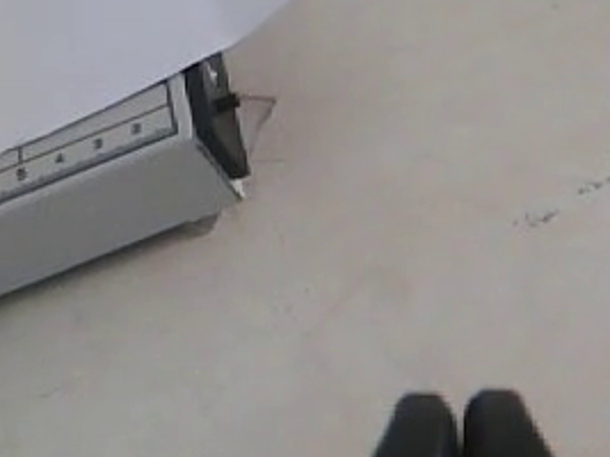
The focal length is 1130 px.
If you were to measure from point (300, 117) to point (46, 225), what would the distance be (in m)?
0.072

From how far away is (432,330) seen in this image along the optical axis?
271mm

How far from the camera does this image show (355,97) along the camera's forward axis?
12.33 inches

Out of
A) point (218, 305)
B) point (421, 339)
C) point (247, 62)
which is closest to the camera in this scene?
point (421, 339)

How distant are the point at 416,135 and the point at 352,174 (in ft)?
0.066

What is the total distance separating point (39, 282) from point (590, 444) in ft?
0.511

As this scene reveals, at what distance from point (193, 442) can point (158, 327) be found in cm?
3.4

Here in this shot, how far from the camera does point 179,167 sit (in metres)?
0.285

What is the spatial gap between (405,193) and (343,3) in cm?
7.1

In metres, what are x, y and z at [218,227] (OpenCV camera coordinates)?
(-0.023, 0.000, 0.308)

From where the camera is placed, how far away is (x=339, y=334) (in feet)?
0.916

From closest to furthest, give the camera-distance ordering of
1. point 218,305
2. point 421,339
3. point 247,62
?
point 421,339 < point 218,305 < point 247,62

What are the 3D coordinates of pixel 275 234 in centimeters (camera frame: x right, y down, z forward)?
(-0.8, 0.1, 30.1)

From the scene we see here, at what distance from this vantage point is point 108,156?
28.2cm

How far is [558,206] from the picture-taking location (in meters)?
0.274

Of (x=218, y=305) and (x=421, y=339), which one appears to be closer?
(x=421, y=339)

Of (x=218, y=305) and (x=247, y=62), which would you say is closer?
(x=218, y=305)

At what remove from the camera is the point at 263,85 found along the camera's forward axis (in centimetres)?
32.7

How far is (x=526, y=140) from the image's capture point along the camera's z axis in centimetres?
28.7

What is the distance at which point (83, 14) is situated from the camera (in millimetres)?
309

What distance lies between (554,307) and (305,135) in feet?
0.292

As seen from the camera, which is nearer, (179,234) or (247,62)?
(179,234)

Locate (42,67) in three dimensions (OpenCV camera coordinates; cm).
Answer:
(-6.8, -4.2, 30.5)
